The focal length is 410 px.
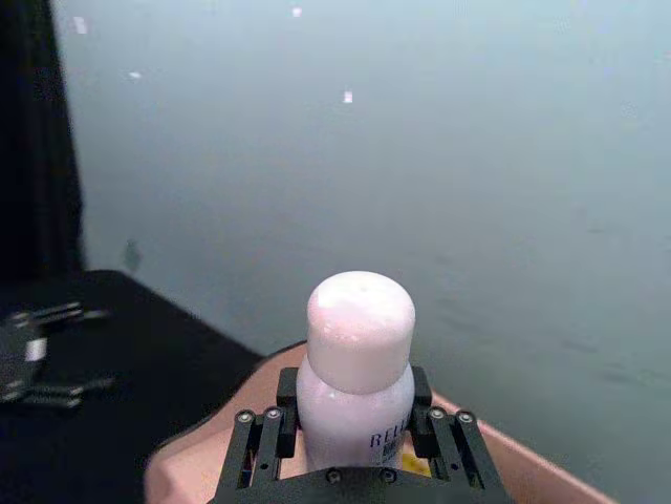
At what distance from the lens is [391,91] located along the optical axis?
39.9 centimetres

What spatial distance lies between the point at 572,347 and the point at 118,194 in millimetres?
779

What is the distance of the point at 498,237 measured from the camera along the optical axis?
1.193ft

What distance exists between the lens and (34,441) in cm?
41.5

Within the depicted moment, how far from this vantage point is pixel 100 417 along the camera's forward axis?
1.496ft

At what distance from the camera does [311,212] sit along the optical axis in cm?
49.5

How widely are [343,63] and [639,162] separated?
28.0cm

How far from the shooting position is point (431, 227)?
1.319ft

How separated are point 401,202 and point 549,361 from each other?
0.198 meters

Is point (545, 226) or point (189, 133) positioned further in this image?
point (189, 133)

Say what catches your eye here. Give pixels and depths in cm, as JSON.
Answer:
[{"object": "facial cleanser", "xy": [359, 336], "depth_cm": 11.7}]

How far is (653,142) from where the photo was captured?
11.21 inches

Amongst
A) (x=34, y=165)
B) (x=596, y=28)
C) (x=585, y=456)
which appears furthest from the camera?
(x=34, y=165)

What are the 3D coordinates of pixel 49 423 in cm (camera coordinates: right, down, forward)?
(-30.5, 18.4, 44.0)

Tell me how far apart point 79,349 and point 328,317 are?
585 millimetres

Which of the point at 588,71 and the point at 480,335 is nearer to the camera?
the point at 588,71

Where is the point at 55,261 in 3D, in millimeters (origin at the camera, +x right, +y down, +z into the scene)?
(-603, 21, 888)

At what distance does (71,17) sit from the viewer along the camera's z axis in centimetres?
76.3
